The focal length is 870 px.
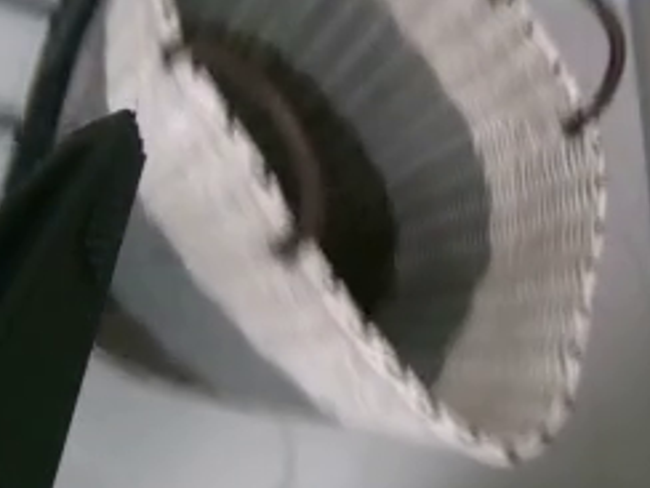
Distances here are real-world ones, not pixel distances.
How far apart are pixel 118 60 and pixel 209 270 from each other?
15.5 cm

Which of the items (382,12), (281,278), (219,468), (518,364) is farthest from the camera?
(219,468)

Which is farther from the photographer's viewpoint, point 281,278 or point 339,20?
point 339,20

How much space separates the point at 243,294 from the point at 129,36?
0.18 meters

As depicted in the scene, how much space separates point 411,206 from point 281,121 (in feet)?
0.54

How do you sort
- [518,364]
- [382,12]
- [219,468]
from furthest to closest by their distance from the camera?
[219,468], [382,12], [518,364]

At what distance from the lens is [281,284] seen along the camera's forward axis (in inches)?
21.49

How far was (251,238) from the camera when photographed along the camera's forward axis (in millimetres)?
540

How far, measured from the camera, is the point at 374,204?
36.03 inches

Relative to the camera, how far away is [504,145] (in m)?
0.75

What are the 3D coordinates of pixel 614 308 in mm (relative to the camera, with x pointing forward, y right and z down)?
(1241, 424, 93)

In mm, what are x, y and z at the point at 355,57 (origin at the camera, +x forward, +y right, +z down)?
(841, 32, -185)

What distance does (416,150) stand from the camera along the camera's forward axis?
2.785 feet

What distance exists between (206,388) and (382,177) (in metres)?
0.28

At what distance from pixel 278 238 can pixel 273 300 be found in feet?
0.21

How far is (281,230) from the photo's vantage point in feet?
1.68

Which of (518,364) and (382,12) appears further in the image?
(382,12)

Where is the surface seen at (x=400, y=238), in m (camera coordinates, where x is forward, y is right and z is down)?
(0.892, 0.081, -0.007)

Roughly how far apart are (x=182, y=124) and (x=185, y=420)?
46.6 cm

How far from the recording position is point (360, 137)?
2.939ft

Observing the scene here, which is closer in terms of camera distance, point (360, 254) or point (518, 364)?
point (518, 364)

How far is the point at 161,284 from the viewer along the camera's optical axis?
2.193ft

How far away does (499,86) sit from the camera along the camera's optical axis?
28.67 inches
